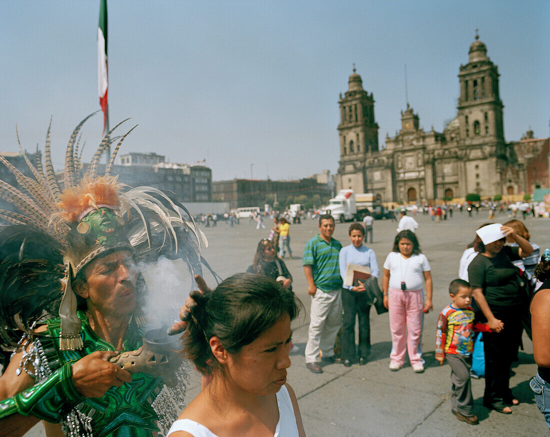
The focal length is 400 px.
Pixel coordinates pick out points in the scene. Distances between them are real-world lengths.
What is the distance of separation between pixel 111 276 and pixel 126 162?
71 centimetres

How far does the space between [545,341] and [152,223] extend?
86.5 inches

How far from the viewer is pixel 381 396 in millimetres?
4082

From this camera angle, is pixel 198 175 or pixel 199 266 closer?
pixel 199 266

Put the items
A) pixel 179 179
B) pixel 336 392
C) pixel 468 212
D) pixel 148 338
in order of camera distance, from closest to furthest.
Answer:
pixel 148 338
pixel 179 179
pixel 336 392
pixel 468 212

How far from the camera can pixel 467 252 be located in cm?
514

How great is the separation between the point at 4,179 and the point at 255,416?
1366mm

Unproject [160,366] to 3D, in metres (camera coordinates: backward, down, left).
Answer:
(-1.42, 0.52, 0.40)

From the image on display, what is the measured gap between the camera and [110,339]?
5.42 ft

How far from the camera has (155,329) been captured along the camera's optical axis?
5.02ft

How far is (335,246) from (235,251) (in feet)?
35.2

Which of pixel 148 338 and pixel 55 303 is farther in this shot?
pixel 55 303

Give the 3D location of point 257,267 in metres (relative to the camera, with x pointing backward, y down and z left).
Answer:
(-5.08, 0.61, 0.22)

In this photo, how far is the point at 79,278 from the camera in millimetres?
1588

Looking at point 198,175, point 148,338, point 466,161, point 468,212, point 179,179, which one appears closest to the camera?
point 148,338

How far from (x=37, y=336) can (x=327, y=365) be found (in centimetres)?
405

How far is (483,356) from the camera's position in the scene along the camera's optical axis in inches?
171

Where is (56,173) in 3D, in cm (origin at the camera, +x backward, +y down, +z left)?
(-177, -20, 95)

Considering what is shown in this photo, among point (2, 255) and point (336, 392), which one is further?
point (336, 392)

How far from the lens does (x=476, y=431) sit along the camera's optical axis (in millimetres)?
3424

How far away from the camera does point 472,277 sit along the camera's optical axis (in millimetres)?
3932

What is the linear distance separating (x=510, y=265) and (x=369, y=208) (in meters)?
46.5

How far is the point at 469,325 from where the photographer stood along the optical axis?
3.73m
